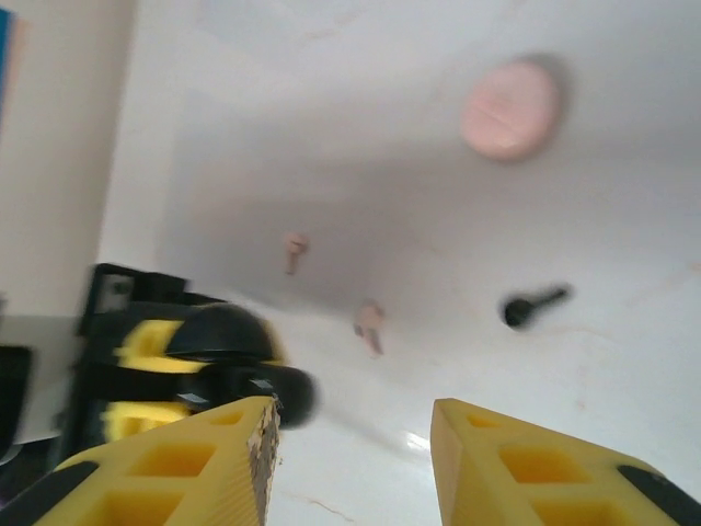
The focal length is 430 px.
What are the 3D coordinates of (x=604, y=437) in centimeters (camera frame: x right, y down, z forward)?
(11.3, 7.7, 18.9)

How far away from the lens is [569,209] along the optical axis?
20.8 cm

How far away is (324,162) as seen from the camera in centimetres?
32.7

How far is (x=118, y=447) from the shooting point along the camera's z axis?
68 mm

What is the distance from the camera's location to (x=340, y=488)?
0.940ft

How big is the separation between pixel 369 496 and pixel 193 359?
18.1cm

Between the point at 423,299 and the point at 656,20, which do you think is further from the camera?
the point at 423,299

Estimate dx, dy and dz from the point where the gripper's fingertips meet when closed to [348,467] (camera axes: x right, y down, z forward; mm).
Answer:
(-1, 101, 189)

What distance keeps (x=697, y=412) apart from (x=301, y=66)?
342 millimetres

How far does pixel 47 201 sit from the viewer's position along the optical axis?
2.111 feet

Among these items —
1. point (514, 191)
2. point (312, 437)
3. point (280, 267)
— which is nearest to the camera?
point (514, 191)

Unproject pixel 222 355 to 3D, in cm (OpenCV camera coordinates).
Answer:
(-3.8, 2.8, 13.2)

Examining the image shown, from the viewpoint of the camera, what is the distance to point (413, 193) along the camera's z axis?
26.9cm

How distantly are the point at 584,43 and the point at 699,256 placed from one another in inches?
4.54

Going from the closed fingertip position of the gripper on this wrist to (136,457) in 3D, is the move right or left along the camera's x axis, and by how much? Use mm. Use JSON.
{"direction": "left", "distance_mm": 34}

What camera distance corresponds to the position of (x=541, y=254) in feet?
0.703

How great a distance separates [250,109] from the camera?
1.324 ft

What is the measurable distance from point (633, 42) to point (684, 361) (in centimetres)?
14.3

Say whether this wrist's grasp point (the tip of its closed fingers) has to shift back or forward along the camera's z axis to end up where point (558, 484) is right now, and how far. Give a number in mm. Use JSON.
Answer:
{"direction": "back", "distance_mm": 36}

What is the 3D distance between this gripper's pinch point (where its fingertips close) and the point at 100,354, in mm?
131

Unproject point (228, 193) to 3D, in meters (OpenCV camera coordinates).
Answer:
(-0.116, -0.067, 0.414)

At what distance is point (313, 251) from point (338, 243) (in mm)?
26

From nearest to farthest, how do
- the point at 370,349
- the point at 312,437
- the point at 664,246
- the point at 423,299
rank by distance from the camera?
1. the point at 664,246
2. the point at 423,299
3. the point at 370,349
4. the point at 312,437

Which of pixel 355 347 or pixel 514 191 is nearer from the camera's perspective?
pixel 514 191

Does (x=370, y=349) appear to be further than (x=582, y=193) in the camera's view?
Yes

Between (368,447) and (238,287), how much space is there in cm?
18.6

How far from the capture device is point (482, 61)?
24.6cm
